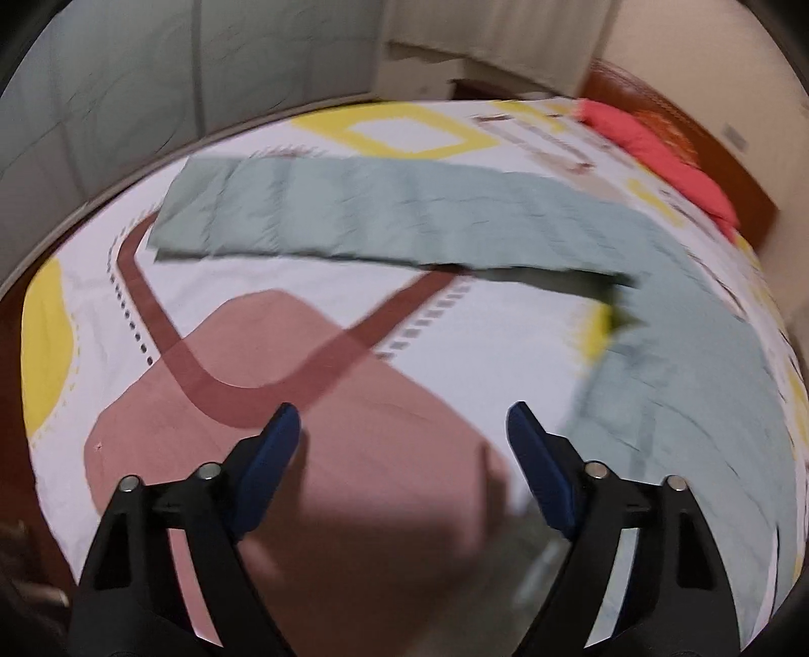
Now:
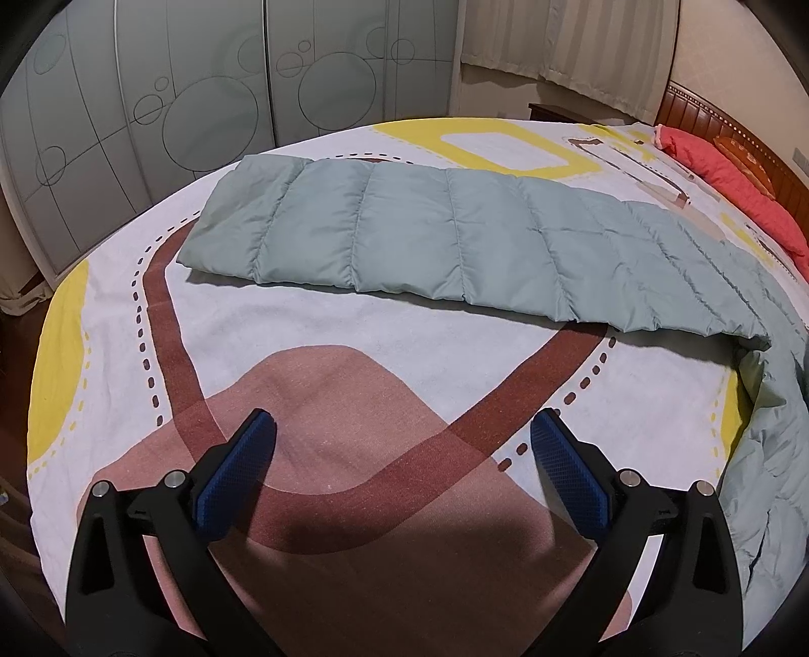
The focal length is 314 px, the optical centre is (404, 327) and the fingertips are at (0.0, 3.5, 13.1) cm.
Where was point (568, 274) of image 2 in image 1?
[436, 231]
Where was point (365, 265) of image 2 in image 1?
[286, 235]
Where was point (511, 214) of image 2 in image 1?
[391, 191]
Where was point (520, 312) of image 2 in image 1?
[392, 259]
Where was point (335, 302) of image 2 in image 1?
[267, 263]
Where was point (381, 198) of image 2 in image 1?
[297, 186]
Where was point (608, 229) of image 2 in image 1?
[479, 196]
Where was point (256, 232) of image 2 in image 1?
[207, 219]
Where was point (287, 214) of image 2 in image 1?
[228, 203]
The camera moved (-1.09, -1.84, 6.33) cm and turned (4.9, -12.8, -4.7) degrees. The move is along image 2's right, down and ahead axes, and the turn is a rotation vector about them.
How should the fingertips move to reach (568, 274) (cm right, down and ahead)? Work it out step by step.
Same point in image 1: (436, 231)
Lens distortion: too large to triangulate
Depth by eye ≈ 14.0 cm
Right of the camera ≈ 8.2 cm
Down from the camera ≈ -2.7 cm
From the fingertips = (right, down, depth) - fingertips = (8.2, -2.7, 14.0) - (0.0, 3.5, 13.1) = (8.2, -6.2, 0.9) cm
If I closed now, would that point be between the fingertips? no
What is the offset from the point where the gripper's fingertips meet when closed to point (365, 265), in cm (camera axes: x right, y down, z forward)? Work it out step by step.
Same point in image 1: (286, 235)
Lens distortion: small
Corrected for the turn = (286, 235) rotated by (-4.9, 12.8, 4.7) degrees = (369, 262)
Disparity in x = 369 - 365 = 4 px, too small to triangulate
Depth by eye ≈ 14.1 cm
Right of the camera = (x - centre x) · depth / focal length = (365 - 404) · 14.1 / 314 = -1.8 cm
Down from the camera = (y - centre y) · depth / focal length = (265 - 327) · 14.1 / 314 = -2.8 cm
From the fingertips = (right, down, depth) - fingertips = (-1.8, -2.8, 14.1) - (0.0, 3.5, 13.1) = (-1.8, -6.3, 1.0) cm
If I closed now, would that point be between the fingertips? no
